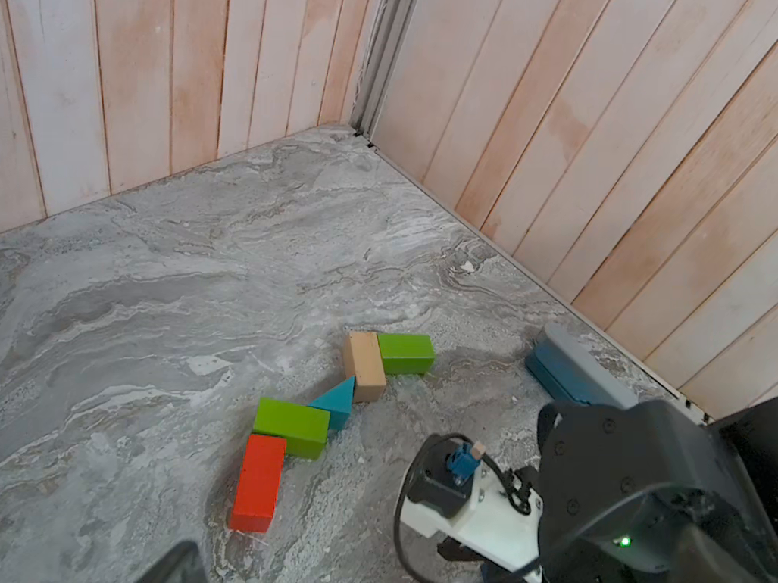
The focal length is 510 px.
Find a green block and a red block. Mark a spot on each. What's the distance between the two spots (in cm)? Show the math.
Green block: at (288, 421), depth ≈ 42.4 cm
Red block: at (257, 491), depth ≈ 37.9 cm
Difference in the image plane ≈ 3.7 cm
Depth difference = 42.4 − 37.9 = 4.5 cm
Total distance = √(difference in the image plane² + depth difference²) = √(3.7² + 4.5²) = 5.8 cm
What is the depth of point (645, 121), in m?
0.663
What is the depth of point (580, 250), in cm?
77.7
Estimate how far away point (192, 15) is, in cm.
50.3
